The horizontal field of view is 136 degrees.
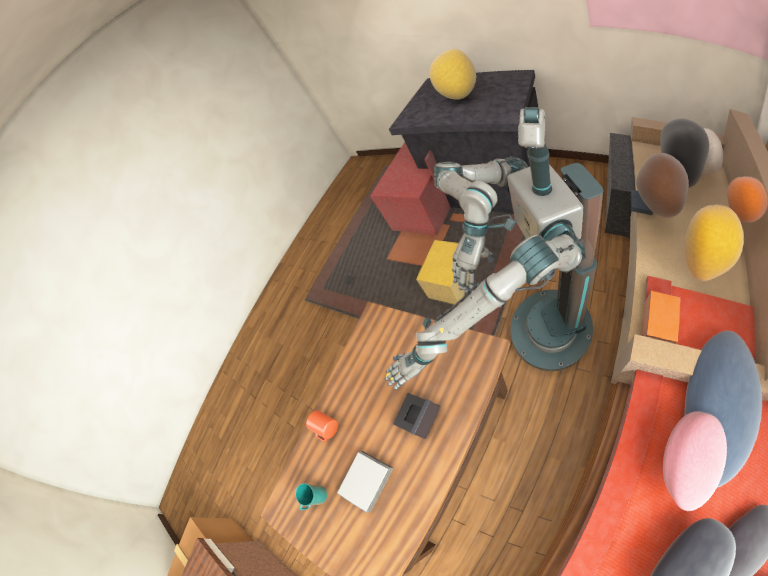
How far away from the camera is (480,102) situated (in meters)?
1.849

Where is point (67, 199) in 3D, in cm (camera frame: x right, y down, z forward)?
(-235.5, -65.9, 151.1)

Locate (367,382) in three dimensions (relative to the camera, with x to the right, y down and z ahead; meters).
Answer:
(-0.071, 0.406, 1.346)

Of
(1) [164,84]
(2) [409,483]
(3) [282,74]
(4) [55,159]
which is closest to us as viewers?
(2) [409,483]

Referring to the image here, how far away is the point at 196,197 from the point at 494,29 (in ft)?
9.169

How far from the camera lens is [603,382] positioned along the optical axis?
1.534 meters

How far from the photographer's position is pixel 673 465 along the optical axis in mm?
688

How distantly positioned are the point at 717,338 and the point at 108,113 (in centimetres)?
396.0

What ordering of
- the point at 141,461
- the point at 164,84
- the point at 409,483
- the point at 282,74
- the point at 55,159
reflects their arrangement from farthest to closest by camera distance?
1. the point at 282,74
2. the point at 141,461
3. the point at 164,84
4. the point at 55,159
5. the point at 409,483

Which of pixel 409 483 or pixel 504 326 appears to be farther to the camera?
pixel 504 326

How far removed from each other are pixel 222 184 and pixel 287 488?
2570mm

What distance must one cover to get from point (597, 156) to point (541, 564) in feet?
9.882

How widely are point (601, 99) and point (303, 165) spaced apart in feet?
9.867

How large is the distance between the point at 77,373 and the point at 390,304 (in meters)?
2.729

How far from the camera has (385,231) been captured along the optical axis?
2858mm

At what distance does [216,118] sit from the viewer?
94.07 inches

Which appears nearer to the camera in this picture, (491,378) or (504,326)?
(491,378)

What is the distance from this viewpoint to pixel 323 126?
3432 millimetres

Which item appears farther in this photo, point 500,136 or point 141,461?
point 141,461

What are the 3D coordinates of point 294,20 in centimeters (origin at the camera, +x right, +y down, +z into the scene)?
(-84.9, -253.7, 224.2)

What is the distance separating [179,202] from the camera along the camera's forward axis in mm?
2332

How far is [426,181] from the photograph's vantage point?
7.548ft

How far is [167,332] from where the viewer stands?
8.034 ft
